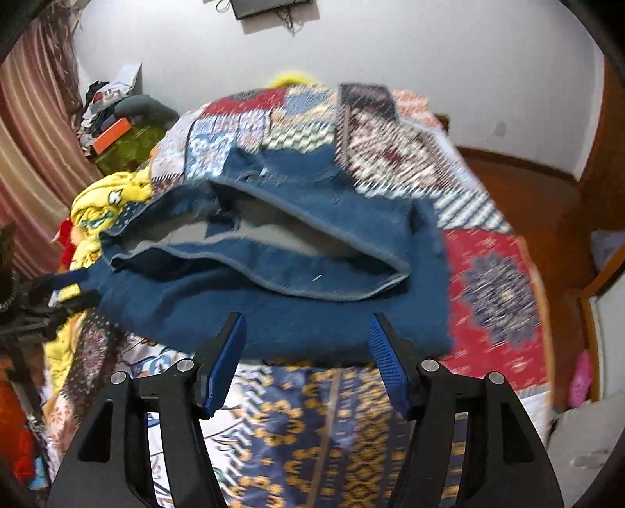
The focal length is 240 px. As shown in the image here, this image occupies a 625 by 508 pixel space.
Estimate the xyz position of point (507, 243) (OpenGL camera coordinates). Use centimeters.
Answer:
(25.9, 2.0, -22.7)

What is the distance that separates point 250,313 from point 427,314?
152mm

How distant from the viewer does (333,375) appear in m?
0.188

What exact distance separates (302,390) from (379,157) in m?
0.380

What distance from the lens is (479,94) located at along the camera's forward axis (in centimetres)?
83.0

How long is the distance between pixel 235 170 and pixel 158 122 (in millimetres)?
1602

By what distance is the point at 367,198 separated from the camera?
10.77 inches

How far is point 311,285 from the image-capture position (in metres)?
0.208

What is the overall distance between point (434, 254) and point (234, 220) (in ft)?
0.725

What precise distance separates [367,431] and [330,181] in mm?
276

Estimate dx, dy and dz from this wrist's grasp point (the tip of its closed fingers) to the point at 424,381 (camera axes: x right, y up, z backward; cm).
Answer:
(3.8, -0.4, 6.4)

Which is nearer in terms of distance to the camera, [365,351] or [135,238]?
[365,351]

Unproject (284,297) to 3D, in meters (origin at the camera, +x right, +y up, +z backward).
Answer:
(-0.017, -0.034, -0.210)

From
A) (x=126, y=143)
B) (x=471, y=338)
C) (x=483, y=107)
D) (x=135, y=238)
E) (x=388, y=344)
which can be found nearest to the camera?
(x=388, y=344)

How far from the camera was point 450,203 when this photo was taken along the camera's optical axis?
0.301 meters

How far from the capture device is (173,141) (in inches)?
20.20

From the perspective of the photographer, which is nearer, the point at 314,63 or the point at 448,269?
the point at 448,269

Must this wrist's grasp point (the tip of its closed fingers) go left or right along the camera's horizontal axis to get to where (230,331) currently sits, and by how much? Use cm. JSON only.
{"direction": "left", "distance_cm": 3.2}

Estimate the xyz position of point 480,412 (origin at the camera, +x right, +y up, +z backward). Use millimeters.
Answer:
(57, -50, -50)

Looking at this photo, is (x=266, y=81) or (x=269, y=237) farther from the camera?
(x=266, y=81)

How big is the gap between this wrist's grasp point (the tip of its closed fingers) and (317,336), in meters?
0.061

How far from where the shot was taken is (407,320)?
0.177m

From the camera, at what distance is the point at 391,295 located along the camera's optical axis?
0.641 ft

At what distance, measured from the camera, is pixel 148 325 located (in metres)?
0.221

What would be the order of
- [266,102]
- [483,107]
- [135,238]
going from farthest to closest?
[483,107] → [266,102] → [135,238]

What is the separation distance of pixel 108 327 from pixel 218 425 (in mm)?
248

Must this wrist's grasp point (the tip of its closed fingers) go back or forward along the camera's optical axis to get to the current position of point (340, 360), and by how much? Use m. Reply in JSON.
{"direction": "forward", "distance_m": 0.054}
